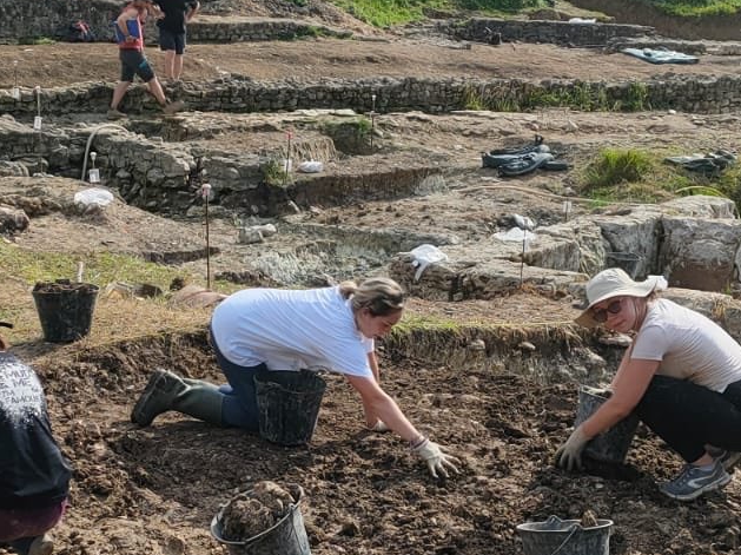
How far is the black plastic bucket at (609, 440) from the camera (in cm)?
508.2
